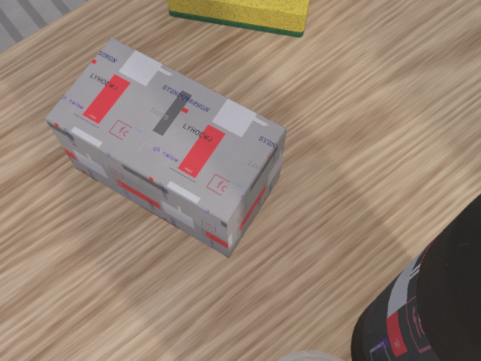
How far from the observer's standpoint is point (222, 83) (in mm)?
441

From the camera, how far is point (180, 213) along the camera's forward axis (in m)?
0.36

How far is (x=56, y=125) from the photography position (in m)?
0.35

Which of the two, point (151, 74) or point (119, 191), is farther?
point (119, 191)

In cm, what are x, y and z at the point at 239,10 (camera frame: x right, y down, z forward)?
(-0.1, -12.5, 44.0)

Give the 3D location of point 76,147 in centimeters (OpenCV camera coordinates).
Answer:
(-10.0, -2.0, 36.3)

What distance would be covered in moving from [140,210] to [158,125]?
0.263 ft

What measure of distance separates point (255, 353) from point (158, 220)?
0.11 metres

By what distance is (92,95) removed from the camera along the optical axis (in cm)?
35.3

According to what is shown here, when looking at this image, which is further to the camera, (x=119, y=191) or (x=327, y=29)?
(x=327, y=29)

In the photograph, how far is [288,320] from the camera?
0.37m

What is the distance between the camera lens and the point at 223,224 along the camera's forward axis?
12.96 inches

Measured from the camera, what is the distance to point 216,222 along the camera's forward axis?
333 millimetres

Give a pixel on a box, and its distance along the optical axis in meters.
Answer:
[170, 144], 0.340 meters

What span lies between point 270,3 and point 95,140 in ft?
0.57

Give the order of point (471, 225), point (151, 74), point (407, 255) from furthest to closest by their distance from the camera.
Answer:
point (407, 255) > point (151, 74) > point (471, 225)

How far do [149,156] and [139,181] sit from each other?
0.069 ft

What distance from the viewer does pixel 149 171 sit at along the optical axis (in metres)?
0.33
